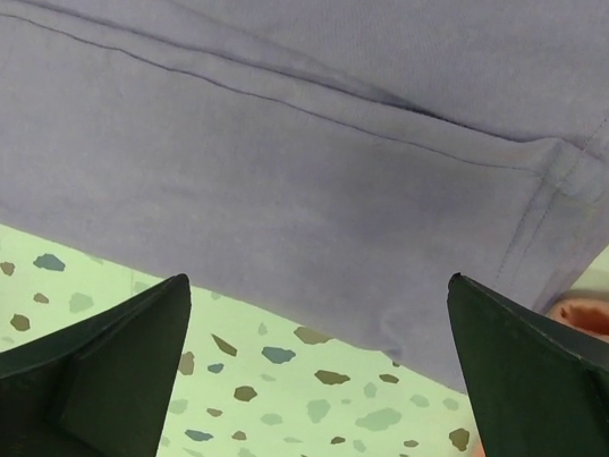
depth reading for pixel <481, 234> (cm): 18.5
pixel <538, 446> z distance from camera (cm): 8.6
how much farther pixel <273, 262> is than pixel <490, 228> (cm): 3.2
